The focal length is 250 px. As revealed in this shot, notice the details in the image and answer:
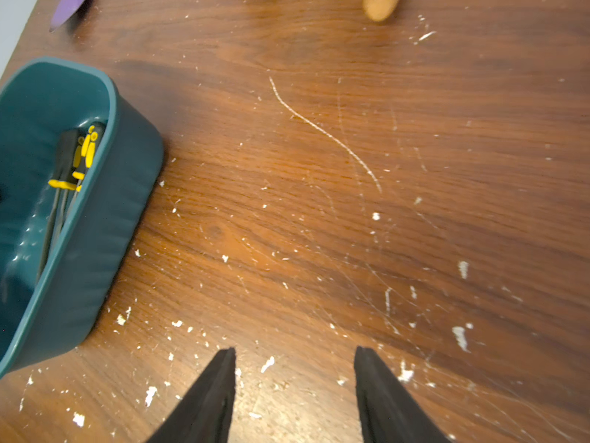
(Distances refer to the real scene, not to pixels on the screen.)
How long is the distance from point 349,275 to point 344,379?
0.061m

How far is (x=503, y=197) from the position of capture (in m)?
0.159

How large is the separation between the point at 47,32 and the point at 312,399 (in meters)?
0.669

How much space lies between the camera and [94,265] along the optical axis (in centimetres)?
20.6

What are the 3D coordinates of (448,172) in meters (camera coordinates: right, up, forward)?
(0.102, 0.030, 0.171)

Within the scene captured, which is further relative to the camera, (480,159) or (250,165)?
(250,165)

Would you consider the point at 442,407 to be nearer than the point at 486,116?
Yes

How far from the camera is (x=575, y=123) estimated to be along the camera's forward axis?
157mm

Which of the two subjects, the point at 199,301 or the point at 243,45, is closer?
the point at 199,301

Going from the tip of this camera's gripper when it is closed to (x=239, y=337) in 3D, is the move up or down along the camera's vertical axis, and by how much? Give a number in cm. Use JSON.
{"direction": "down", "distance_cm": 3.1}

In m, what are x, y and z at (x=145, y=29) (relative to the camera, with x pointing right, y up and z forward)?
(-0.201, 0.239, 0.322)

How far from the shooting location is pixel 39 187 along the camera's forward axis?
0.300 m

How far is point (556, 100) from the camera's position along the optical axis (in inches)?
6.42

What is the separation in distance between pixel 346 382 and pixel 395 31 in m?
0.249

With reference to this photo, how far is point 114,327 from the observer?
0.223m

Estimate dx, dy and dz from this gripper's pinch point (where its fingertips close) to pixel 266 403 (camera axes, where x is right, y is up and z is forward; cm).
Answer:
(-2.0, -6.6, 7.6)

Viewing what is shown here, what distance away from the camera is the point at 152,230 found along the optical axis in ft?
0.771

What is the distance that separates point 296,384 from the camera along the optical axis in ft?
0.549

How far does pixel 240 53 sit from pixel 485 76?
213 millimetres

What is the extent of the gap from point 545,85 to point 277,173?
0.605ft

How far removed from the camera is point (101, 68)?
0.333 metres

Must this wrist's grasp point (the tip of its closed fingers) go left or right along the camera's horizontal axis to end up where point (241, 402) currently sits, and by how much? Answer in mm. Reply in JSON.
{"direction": "left", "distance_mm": 38}

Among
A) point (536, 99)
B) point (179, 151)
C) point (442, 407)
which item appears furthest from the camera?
point (179, 151)

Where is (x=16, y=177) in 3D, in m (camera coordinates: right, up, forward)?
(-0.339, 0.050, 0.282)

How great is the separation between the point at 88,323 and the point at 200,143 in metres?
0.191

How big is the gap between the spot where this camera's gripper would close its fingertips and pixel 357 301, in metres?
0.085

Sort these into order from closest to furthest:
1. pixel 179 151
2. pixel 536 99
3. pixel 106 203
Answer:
pixel 536 99, pixel 106 203, pixel 179 151
